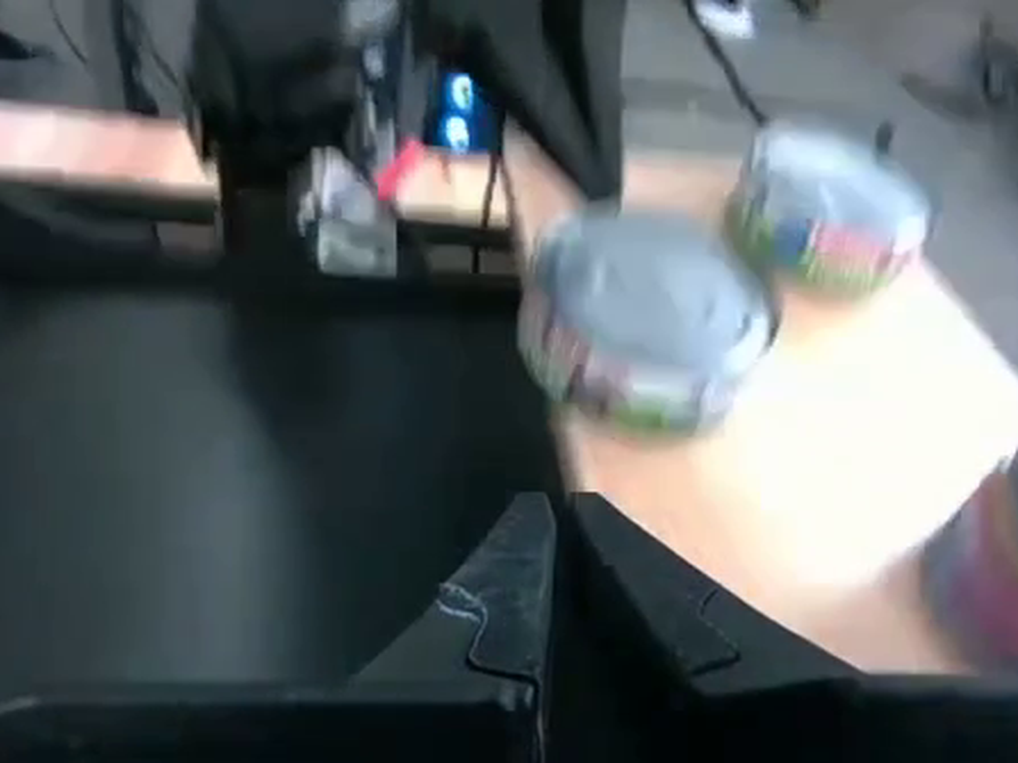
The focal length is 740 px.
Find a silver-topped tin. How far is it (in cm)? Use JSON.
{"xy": [650, 317], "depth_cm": 23.2}
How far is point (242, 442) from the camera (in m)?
0.391
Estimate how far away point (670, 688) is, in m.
0.063
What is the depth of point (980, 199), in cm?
263.1
